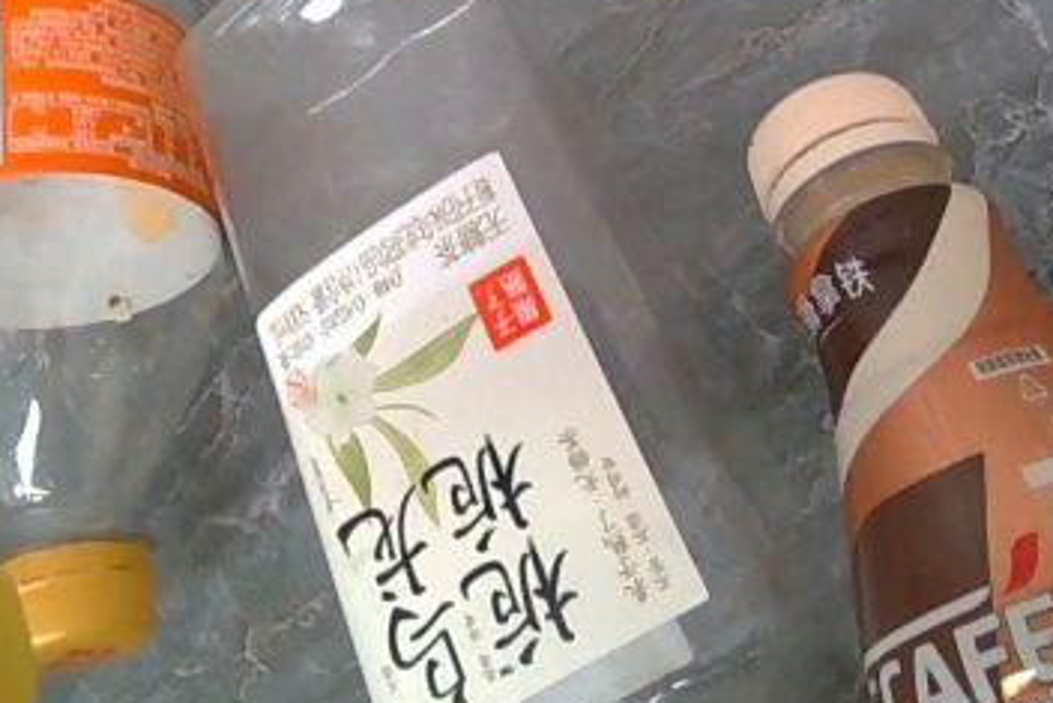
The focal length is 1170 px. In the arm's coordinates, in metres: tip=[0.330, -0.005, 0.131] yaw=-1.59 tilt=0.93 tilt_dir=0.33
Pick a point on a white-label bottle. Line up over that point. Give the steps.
White-label bottle: at (477, 468)
Going straight down, the gripper lands at: (845, 644)
Offset right in the image ~ -0.053 m
Offset up in the image ~ 0.026 m
Image right, in the arm's axes = (cos(yaw), sin(yaw)) = (cos(-1.59), sin(-1.59)) = (-0.019, -1.000)
Image up, in the arm's axes = (-sin(yaw), cos(yaw)) = (1.000, -0.019)
Move = offset right * image right + offset up * image up = -0.053 * (-0.019, -1.000) + 0.026 * (1.000, -0.019) = (0.027, 0.053) m
New position = tip + move = (0.330, -0.005) + (0.027, 0.053) = (0.357, 0.048) m
Length of the move = sqrt(0.027**2 + 0.053**2) = 0.059 m
Lined up to begin with (within 0.02 m)? 0.059 >= 0.02, so no
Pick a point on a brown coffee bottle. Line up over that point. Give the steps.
Brown coffee bottle: at (1012, 435)
Going straight down, the gripper lands at: (845, 644)
Offset right in the image ~ 0.026 m
Offset up in the image ~ 0.025 m
Image right, in the arm's axes = (cos(yaw), sin(yaw)) = (cos(-1.59), sin(-1.59)) = (-0.019, -1.000)
Image up, in the arm's axes = (-sin(yaw), cos(yaw)) = (1.000, -0.019)
Move = offset right * image right + offset up * image up = 0.026 * (-0.019, -1.000) + 0.025 * (1.000, -0.019) = (0.025, -0.026) m
New position = tip + move = (0.330, -0.005) + (0.025, -0.026) = (0.355, -0.031) m
Length of the move = sqrt(0.025**2 + (-0.026)**2) = 0.036 m
Lined up to begin with (within 0.02 m)? 0.036 >= 0.02, so no
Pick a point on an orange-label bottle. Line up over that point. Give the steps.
Orange-label bottle: at (40, 151)
Going straight down, the gripper lands at: (845, 644)
Offset right in the image ~ -0.146 m
Offset up in the image ~ 0.092 m
Image right, in the arm's axes = (cos(yaw), sin(yaw)) = (cos(-1.59), sin(-1.59)) = (-0.019, -1.000)
Image up, in the arm's axes = (-sin(yaw), cos(yaw)) = (1.000, -0.019)
Move = offset right * image right + offset up * image up = -0.146 * (-0.019, -1.000) + 0.092 * (1.000, -0.019) = (0.095, 0.144) m
New position = tip + move = (0.330, -0.005) + (0.095, 0.144) = (0.425, 0.139) m
Length of the move = sqrt(0.095**2 + 0.144**2) = 0.173 m
Lined up to begin with (within 0.02 m)? 0.173 >= 0.02, so no
